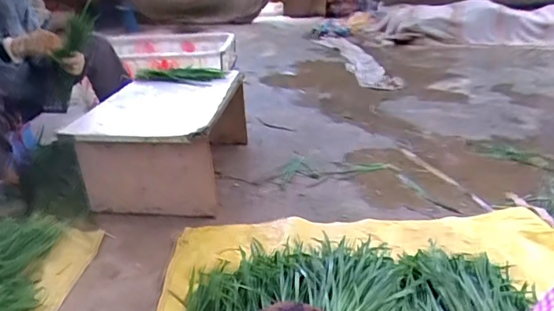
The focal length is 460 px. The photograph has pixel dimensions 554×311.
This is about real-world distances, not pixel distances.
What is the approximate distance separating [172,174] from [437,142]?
1.177m

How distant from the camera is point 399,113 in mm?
2226

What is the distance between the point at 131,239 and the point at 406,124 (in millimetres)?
1365

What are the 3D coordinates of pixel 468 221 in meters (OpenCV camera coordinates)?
(0.547, 0.190, 1.309)

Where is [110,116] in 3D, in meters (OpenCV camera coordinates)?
(-0.508, -0.120, 1.397)

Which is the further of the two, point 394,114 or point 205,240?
point 394,114

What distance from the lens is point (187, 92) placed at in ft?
5.091

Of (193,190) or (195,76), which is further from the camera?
(195,76)

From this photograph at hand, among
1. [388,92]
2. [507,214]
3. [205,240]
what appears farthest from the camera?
[388,92]

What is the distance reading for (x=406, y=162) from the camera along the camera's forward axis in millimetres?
1697

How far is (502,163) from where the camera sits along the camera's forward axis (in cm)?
175.7

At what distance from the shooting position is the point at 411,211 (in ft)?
4.549

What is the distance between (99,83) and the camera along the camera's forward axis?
1.635m

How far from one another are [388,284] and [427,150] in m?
1.066

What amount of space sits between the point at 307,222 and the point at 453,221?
41.9cm

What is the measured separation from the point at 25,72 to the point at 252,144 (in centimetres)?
82.4

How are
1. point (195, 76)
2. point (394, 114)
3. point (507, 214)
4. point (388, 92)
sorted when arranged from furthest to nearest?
point (388, 92) > point (394, 114) > point (195, 76) > point (507, 214)

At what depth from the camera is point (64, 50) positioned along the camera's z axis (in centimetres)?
135.0

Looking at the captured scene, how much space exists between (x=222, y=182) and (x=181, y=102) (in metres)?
0.296

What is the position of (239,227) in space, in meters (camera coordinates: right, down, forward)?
(-0.102, 0.195, 1.240)

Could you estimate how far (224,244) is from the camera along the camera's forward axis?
1160mm

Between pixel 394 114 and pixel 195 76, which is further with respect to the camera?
pixel 394 114

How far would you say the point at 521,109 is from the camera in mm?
2396
